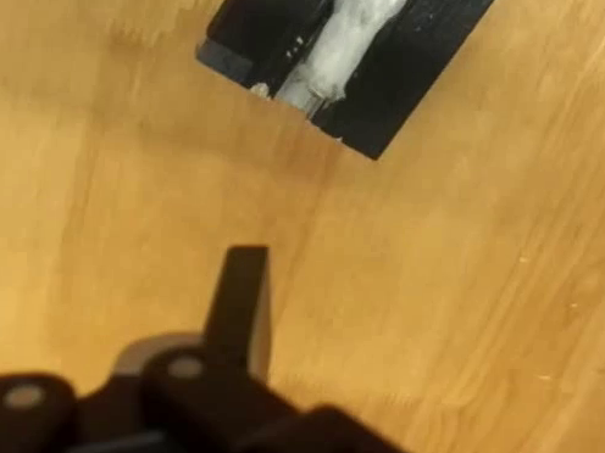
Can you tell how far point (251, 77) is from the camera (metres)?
0.274
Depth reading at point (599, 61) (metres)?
0.346
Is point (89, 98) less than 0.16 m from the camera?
No.
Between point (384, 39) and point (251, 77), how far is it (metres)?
0.043
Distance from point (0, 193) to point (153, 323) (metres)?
0.082
